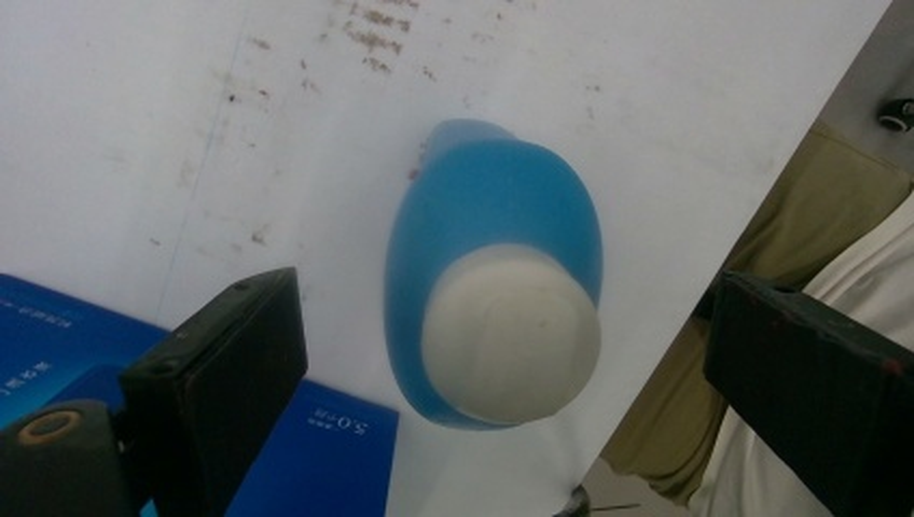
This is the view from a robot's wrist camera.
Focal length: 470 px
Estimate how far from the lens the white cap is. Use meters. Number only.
0.075
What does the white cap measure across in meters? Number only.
0.030
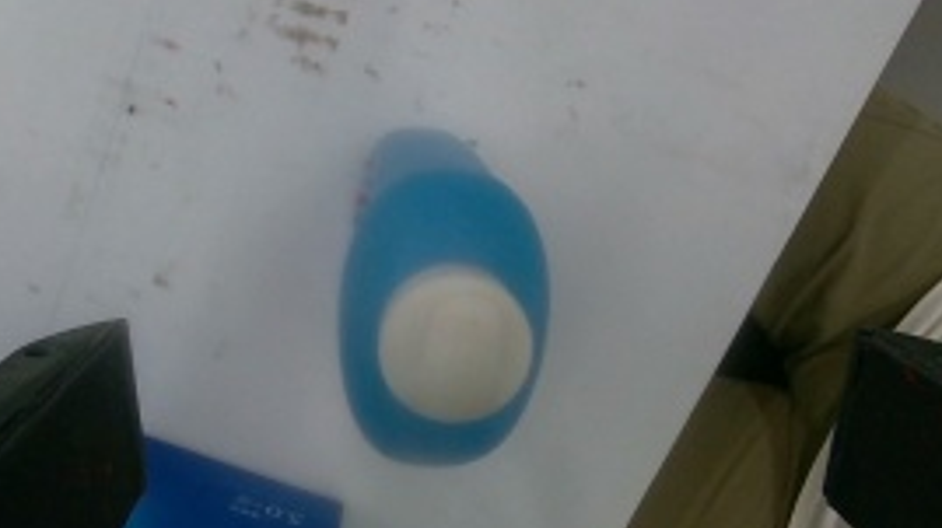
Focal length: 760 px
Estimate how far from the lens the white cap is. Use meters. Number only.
0.152
